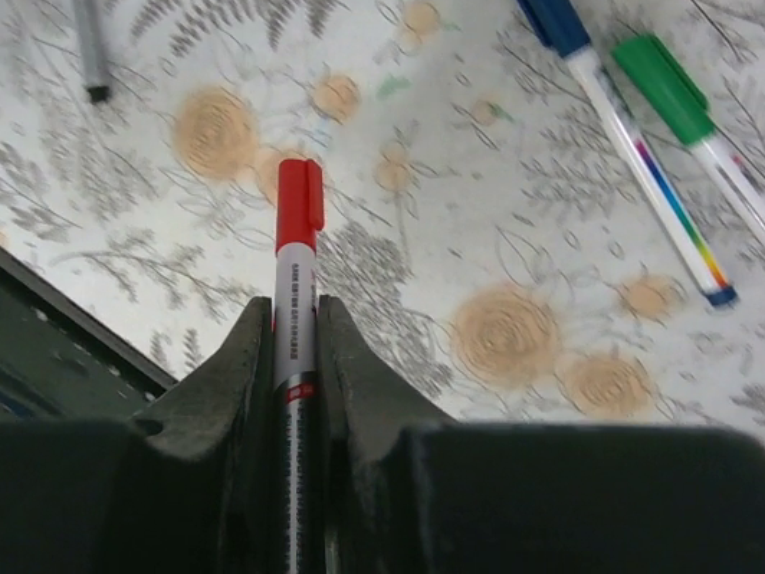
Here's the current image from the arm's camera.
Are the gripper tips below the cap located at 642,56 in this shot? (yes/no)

yes

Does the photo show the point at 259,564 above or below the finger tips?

below

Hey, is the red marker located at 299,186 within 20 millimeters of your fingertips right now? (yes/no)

no

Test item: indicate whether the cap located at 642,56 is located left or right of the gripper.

right

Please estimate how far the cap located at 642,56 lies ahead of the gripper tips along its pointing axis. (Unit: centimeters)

9.4 centimeters

